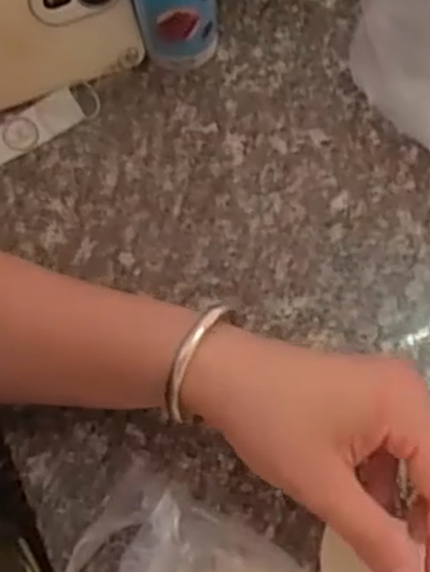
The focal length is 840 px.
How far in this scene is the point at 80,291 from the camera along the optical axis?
38.2cm

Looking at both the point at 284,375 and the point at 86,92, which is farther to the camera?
the point at 86,92

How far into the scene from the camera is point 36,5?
472 millimetres

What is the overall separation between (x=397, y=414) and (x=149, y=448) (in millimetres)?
147

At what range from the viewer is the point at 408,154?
1.576ft

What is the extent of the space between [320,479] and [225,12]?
325 mm

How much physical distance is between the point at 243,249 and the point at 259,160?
5.9cm

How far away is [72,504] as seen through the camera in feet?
1.369

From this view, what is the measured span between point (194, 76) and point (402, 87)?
0.127 m

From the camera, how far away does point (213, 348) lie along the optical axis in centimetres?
34.3

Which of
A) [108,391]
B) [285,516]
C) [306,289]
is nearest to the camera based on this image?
[108,391]

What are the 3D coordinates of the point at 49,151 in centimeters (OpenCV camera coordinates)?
(-10.0, -8.1, 50.1)

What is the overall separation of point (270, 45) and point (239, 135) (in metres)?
0.069

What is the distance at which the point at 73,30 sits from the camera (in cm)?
48.8

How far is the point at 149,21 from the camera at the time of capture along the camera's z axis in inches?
19.00

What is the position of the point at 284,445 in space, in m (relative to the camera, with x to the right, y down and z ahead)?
(0.027, 0.062, 0.330)

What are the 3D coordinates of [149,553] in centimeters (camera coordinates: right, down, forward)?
(-2.7, 11.1, 35.6)

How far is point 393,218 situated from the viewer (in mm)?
466

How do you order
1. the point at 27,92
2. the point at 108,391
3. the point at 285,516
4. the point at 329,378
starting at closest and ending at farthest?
the point at 329,378 → the point at 108,391 → the point at 285,516 → the point at 27,92

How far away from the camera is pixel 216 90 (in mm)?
510

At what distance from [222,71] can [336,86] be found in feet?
0.233

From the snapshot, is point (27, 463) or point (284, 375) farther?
point (27, 463)
